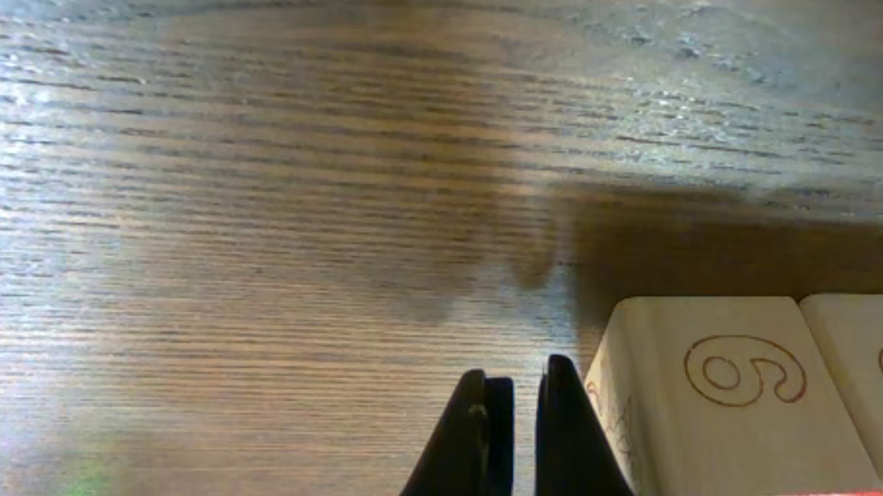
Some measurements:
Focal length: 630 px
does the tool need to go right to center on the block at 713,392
yes
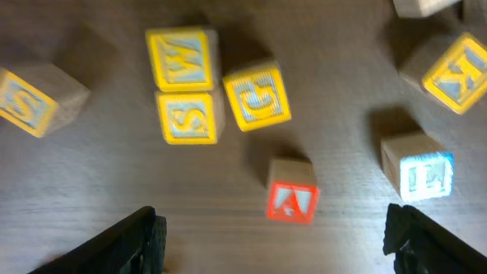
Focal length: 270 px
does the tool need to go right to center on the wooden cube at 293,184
yes
